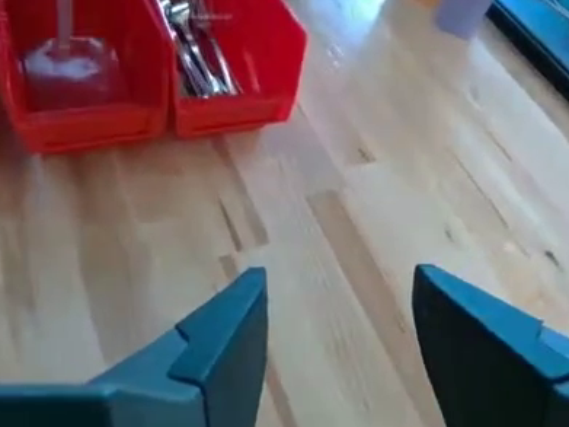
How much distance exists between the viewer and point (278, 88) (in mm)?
396

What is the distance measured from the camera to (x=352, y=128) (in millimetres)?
456

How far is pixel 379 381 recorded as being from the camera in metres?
0.317

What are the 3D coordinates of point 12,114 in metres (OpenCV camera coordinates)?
(-0.172, -0.063, 0.302)

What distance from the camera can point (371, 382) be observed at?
0.315 m

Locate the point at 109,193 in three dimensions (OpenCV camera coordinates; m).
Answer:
(-0.129, -0.015, 0.356)

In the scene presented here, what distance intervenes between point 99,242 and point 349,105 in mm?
275

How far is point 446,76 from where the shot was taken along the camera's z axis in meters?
0.548

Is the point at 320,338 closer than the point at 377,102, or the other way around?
the point at 320,338

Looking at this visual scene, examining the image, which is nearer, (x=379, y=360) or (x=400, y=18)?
(x=379, y=360)

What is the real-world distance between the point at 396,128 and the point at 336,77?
3.39 inches

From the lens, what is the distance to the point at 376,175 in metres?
0.428

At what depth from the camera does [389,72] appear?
1.724 ft

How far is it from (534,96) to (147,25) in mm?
467

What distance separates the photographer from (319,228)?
0.380 m

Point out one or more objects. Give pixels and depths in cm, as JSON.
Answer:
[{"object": "spoon", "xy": [58, 54], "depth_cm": 41.6}]

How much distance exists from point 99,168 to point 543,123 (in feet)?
1.588

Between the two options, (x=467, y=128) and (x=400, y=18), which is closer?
(x=467, y=128)
